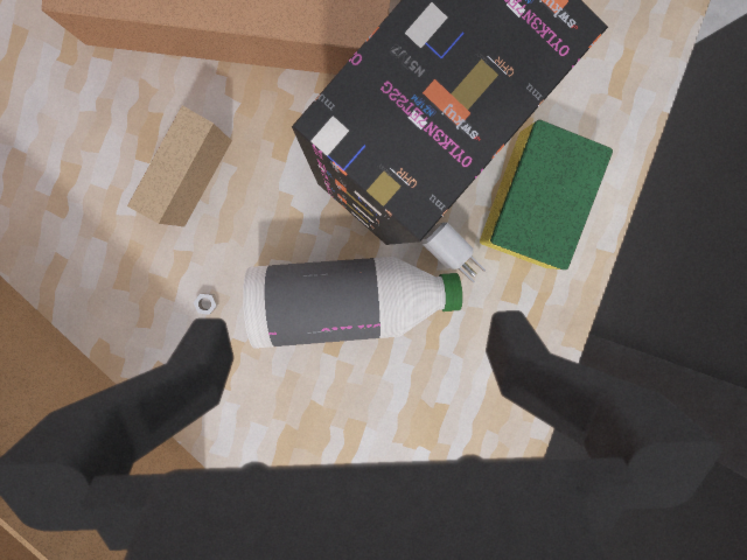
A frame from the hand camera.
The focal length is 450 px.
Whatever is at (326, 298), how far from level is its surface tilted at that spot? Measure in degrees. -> 12
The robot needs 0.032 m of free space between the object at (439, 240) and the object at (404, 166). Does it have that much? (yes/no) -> no
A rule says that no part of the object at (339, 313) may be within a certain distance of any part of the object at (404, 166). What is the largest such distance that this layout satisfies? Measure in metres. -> 0.009
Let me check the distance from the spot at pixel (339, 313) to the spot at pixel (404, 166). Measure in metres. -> 0.148
